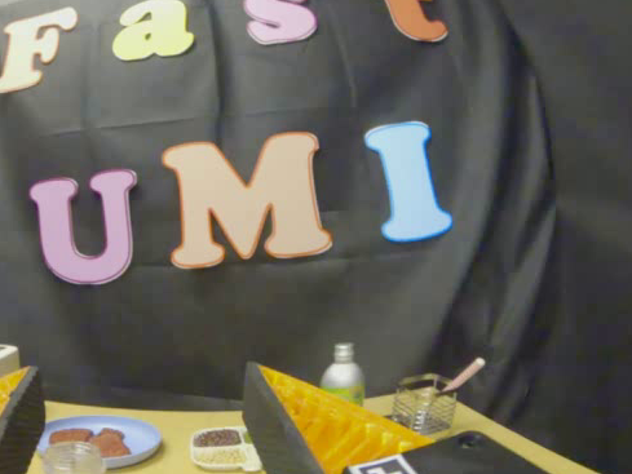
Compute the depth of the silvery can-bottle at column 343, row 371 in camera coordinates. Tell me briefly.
Close to 49.2cm.
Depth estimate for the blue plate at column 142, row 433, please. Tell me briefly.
Roughly 49.8cm from the viewpoint.
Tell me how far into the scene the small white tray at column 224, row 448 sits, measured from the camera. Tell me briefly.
About 48.3cm.
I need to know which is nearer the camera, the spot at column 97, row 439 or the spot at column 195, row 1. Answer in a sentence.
The spot at column 97, row 439 is the nearer one.
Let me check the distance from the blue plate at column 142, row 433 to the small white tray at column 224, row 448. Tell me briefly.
~12.1cm
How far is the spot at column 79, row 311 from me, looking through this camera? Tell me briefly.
Approximately 80.8cm.
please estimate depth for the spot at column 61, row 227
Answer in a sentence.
Its depth is about 83.2cm.
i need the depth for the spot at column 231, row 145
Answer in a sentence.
The spot at column 231, row 145 sits about 87.6cm away.
